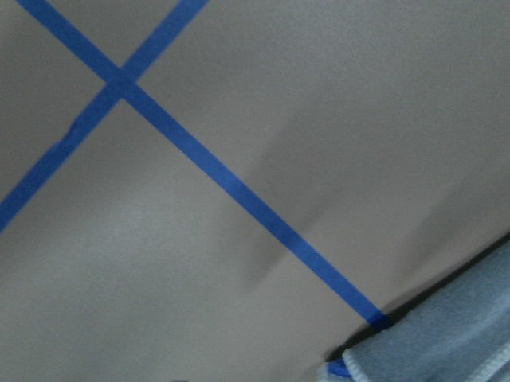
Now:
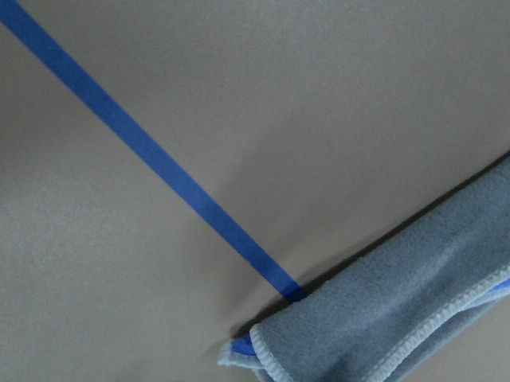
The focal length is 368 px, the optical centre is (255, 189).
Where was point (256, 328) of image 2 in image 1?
[348, 353]
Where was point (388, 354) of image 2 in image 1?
[471, 376]
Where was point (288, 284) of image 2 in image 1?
[373, 313]
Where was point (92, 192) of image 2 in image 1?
[205, 239]
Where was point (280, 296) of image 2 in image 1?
[367, 324]
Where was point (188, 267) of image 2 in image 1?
[284, 299]
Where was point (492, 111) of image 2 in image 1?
out of view
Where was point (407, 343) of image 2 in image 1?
[488, 366]
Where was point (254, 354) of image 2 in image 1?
[349, 376]
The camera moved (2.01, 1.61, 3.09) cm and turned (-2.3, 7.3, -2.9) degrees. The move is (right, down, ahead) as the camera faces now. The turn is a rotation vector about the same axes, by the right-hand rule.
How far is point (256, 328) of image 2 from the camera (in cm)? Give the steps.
Same point in image 1: (348, 353)
Lens distortion: small
With the camera's turn undone = (348, 353) rotated by (2.3, -7.3, 2.9) degrees = (291, 335)
Shift in x = 291 − 256 = 35 px
Pixels from centre = 291 − 255 = 36 px
Depth = (focal length × move right − pixels from centre × move ahead) / shift = (368 × 2.01 − 36 × 3.09) / 35 = (739.68 − 111.24) / 35 = 628.44 / 35 = 18.0 cm
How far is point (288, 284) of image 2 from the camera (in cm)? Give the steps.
Same point in image 1: (373, 313)
Lens distortion: small
With the camera's turn undone = (373, 313) rotated by (2.3, -7.3, 2.9) degrees = (316, 298)
Shift in x = 316 − 288 = 28 px
Pixels from centre = 316 − 255 = 61 px
Depth = (focal length × move right − pixels from centre × move ahead) / shift = (368 × 2.01 − 61 × 3.09) / 28 = (739.68 − 188.49) / 28 = 551.19 / 28 = 19.7 cm
